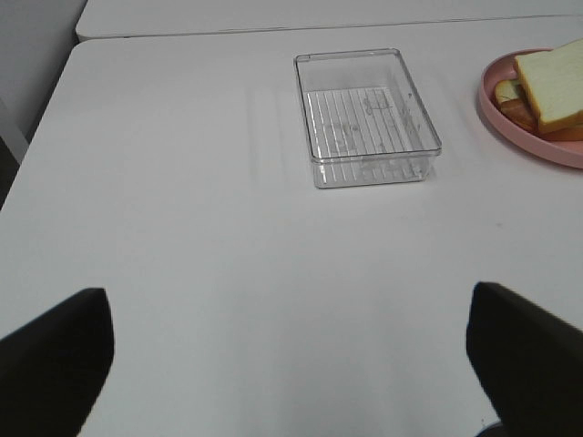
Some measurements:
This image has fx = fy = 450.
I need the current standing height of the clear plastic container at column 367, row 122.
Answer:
About 4.4 centimeters.
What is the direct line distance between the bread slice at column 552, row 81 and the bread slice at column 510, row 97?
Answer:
About 4.5 centimeters.
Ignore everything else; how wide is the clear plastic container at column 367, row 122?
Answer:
About 13.5 centimeters.
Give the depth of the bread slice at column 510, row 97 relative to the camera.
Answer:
About 53.5 centimeters.
